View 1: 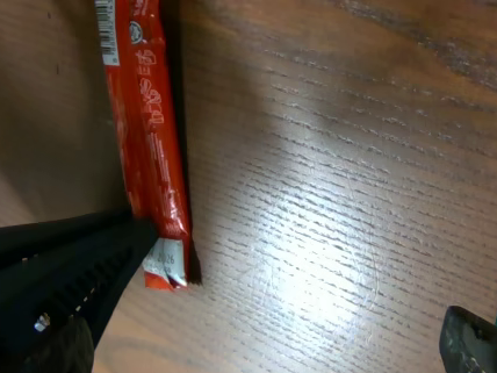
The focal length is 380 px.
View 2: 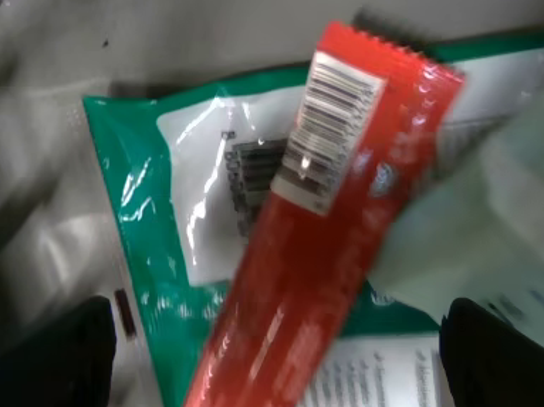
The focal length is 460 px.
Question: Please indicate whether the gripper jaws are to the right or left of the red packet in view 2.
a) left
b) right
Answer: a) left

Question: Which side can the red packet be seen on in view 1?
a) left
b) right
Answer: a) left

